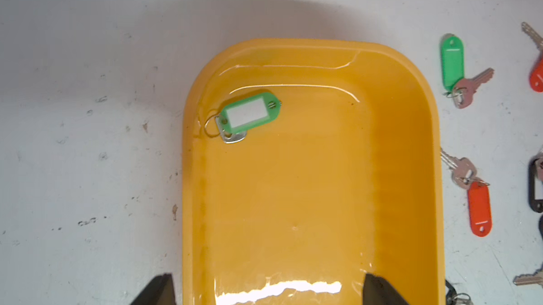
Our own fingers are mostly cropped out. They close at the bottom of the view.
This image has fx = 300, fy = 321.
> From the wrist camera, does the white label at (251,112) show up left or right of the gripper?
left
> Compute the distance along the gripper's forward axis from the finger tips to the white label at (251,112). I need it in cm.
15.0
